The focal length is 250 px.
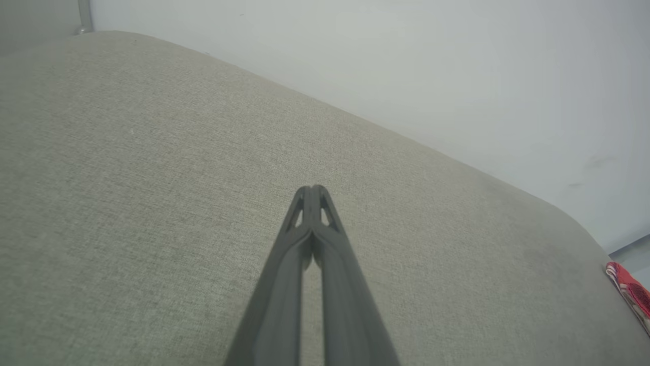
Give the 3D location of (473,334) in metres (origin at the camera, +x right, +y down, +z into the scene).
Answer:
(0.136, 0.146, 0.220)

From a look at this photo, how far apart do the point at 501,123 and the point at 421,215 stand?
19.98 inches

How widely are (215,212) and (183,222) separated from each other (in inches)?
0.97

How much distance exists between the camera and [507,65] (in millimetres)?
545

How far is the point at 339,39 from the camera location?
0.541m

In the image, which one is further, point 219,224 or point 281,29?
point 281,29

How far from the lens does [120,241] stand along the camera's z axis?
0.163m

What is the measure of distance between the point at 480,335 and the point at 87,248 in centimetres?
32.1

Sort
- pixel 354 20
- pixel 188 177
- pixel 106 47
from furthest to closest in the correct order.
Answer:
pixel 354 20 > pixel 106 47 > pixel 188 177

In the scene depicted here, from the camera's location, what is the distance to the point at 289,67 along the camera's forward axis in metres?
0.587

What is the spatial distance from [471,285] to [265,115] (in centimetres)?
31.3

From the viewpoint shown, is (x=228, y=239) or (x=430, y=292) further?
(x=430, y=292)

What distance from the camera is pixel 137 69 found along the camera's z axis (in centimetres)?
30.6

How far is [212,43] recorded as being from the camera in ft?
1.860

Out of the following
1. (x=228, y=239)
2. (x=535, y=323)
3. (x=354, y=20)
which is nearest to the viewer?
(x=228, y=239)

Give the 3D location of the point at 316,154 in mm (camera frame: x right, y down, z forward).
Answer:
(-9, -26, 309)

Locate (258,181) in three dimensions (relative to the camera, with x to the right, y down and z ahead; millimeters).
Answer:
(-63, 6, 243)

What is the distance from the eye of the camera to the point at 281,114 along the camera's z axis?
0.353m

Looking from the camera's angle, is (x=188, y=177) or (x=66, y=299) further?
(x=188, y=177)

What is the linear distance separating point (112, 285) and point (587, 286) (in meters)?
0.574

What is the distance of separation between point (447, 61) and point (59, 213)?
663 mm

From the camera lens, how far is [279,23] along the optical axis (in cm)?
53.1

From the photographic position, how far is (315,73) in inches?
23.26
